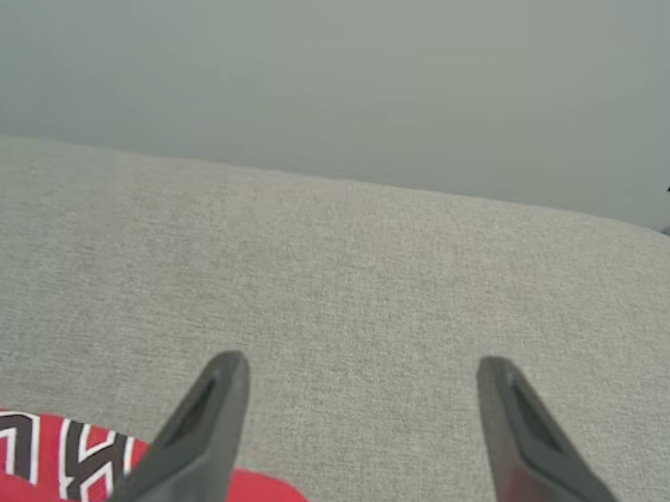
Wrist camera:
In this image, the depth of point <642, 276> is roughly 0.365 m.
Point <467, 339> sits 0.292 m from the camera.
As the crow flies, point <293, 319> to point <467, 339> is 0.089 m.
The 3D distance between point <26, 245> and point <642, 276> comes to 0.361 m.
